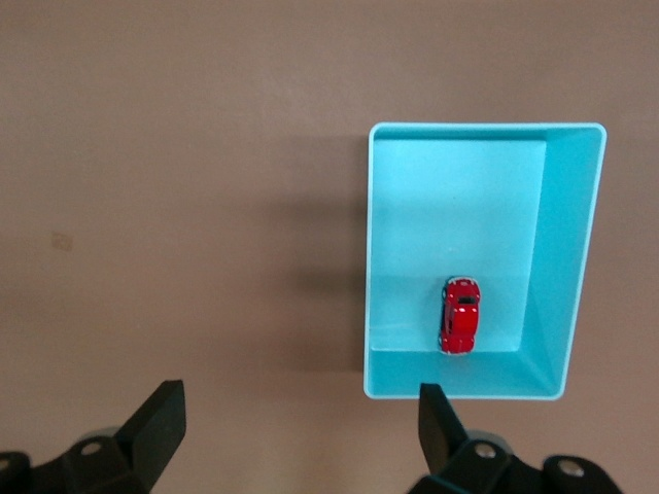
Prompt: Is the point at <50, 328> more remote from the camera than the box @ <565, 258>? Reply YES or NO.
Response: YES

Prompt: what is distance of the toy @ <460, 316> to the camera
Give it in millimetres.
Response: Maybe 521 mm.

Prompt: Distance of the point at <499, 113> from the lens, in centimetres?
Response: 49 cm, roughly.

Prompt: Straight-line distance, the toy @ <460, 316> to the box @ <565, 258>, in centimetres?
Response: About 14 cm apart.

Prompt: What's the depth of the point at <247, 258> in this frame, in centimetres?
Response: The camera is 55 cm from the point at <247, 258>.

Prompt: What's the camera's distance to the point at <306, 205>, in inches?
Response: Around 21 in.

